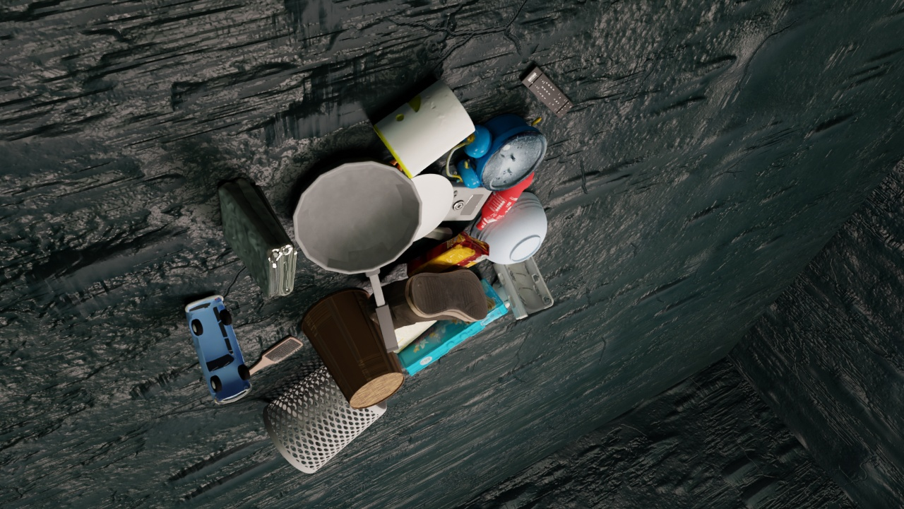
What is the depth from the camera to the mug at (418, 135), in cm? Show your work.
Edges: (390, 153), (461, 103)
True size across the line of sight ≈ 11.1 cm
Size in pixels = √((461 − 390)² + (153 − 103)²) = 87 px
Focal length ≈ 650 px
Distance = focal length × true size ÷ size in pixels = 650 × 11.1 ÷ 87 = 82.9 cm
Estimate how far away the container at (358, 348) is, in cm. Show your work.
Edges: (326, 295), (380, 402)
True size across the line of sight ≈ 20.2 cm
Size in pixels = √((380 − 326)² + (402 − 295)²) = 120 px
Distance = focal length × true size ÷ size in pixels = 650 × 20.2 ÷ 120 = 109.4 cm
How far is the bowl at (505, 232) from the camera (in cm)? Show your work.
Edges: (487, 258), (546, 217)
True size across the line of sight ≈ 13.1 cm
Size in pixels = √((546 − 487)² + (258 − 217)²) = 72 px
Distance = focal length × true size ÷ size in pixels = 650 × 13.1 ÷ 72 = 118.3 cm
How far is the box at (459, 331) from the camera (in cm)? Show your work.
Edges: (402, 366), (499, 294)
True size across the line of sight ≈ 24.2 cm
Size in pixels = √((499 − 402)² + (366 − 294)²) = 121 px
Distance = focal length × true size ÷ size in pixels = 650 × 24.2 ÷ 121 = 130.0 cm
